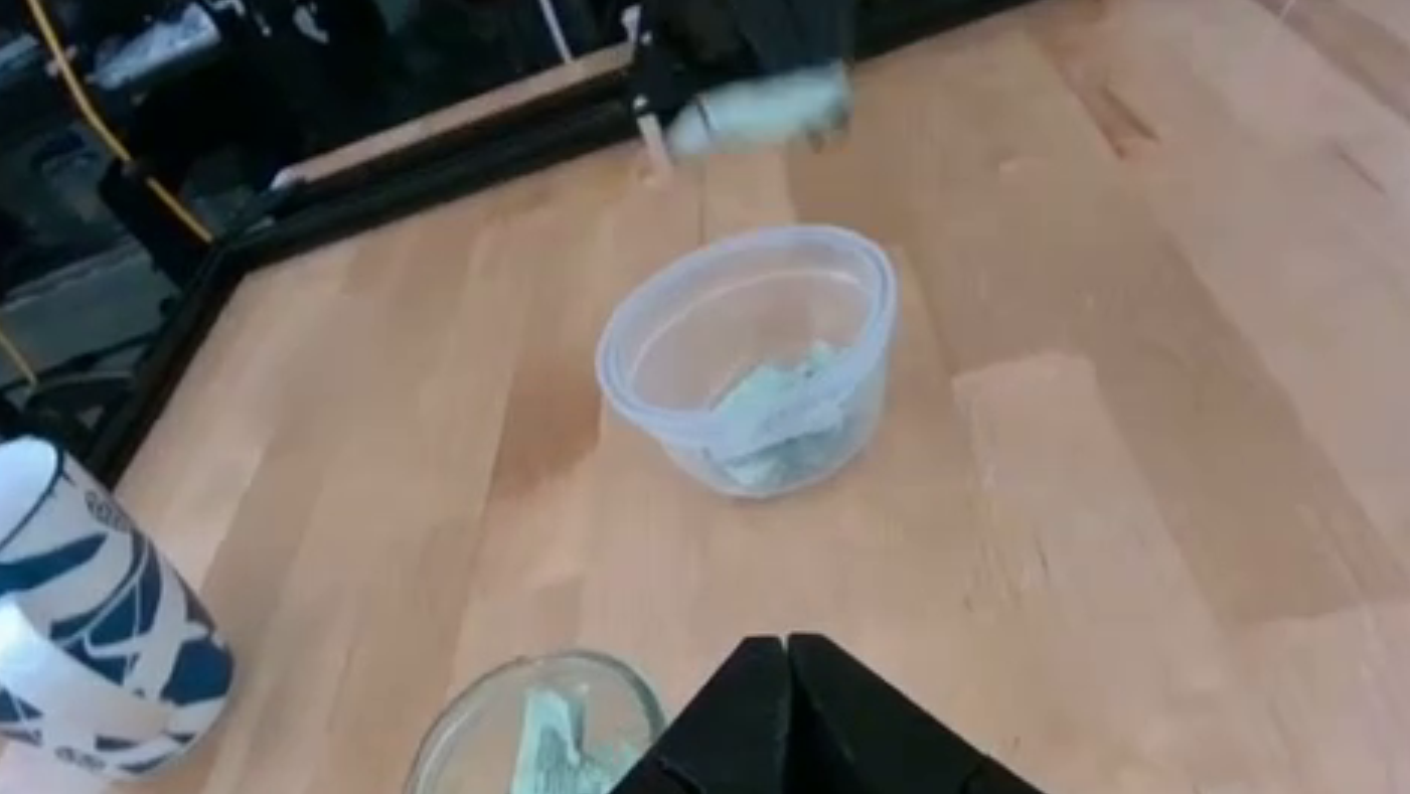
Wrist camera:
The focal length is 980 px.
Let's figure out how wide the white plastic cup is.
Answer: 3.9 in or so.
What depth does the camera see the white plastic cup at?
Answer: 14.6 in.
